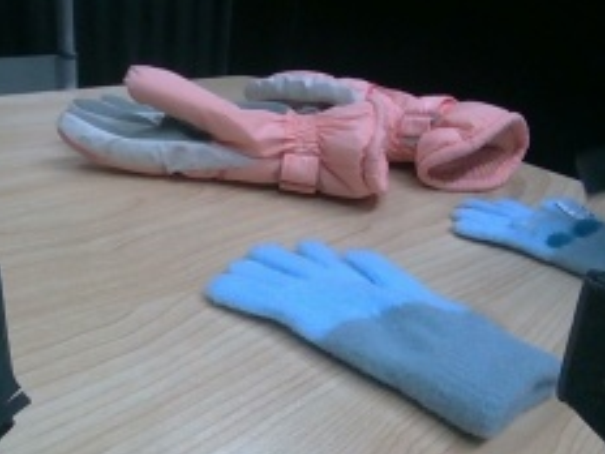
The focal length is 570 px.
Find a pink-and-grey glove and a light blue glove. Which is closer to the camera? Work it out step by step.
Pink-and-grey glove: pixel (183, 131), depth ≈ 35.1 cm
Light blue glove: pixel (551, 230), depth ≈ 31.9 cm
Comparison: 31.9 < 35.1
Answer: light blue glove
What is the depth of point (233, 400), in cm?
19.1
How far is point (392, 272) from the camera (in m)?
0.257
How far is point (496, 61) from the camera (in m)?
0.655
